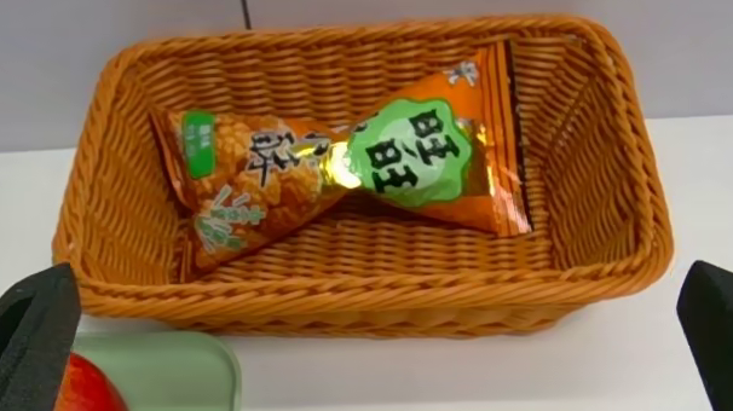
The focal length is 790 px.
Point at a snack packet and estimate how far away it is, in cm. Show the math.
Pixel: (261, 169)
Opposite edges: (172, 182), (515, 137)
Size in pixels = √((515 − 172)² + (182 − 137)²) = 346 px
Actual size ≈ 19.6 cm
Distance from the camera = focal length × actual size / size in pixels = 790 × 19.6 / 346 = 44.8 cm
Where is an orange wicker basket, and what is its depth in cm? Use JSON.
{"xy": [509, 282], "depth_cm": 34.9}
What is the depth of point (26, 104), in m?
0.521
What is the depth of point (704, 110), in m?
0.504
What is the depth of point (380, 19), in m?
0.455
